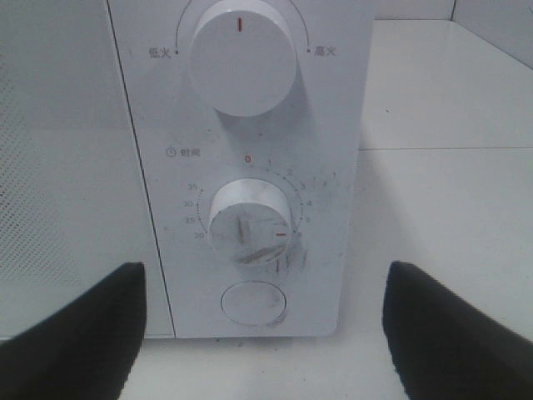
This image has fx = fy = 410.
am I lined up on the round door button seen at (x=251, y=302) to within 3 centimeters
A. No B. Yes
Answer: A
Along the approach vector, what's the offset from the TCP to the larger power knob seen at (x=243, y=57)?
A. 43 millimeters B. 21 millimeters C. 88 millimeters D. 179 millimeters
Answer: A
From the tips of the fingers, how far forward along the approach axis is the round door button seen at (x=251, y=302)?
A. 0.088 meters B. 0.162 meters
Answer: A
